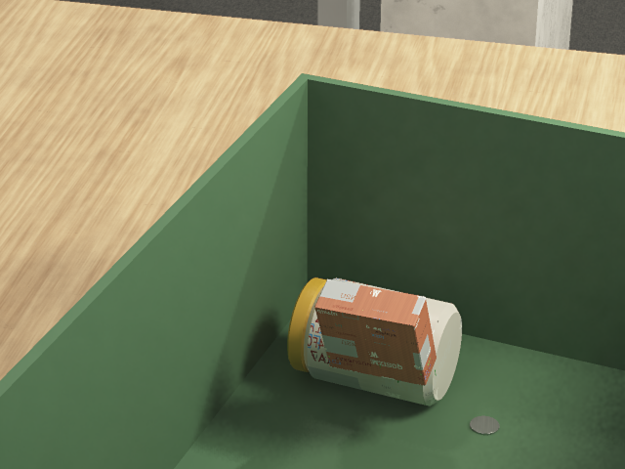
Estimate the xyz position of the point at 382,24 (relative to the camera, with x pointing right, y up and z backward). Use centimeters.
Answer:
(9.8, 29.4, -256.2)

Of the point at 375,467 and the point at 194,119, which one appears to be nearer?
the point at 375,467

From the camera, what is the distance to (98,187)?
1.82m

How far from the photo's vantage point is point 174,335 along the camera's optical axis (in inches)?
53.98

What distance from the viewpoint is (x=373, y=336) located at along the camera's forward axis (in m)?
1.40

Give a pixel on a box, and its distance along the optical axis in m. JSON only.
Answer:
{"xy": [376, 331], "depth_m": 1.393}

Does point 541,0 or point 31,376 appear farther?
point 541,0

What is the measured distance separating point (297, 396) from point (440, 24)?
3.721 feet

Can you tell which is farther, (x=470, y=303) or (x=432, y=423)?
(x=470, y=303)

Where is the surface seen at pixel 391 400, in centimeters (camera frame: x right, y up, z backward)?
(6.5, -13.6, -150.4)

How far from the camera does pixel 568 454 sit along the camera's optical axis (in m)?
1.44

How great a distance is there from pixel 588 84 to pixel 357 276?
0.54 m

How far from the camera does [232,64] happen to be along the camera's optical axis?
2.07 metres

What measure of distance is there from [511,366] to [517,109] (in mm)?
496

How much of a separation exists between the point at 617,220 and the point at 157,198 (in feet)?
1.69

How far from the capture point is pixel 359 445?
1451 mm

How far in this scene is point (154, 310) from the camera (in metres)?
1.33

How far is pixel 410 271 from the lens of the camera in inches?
62.18
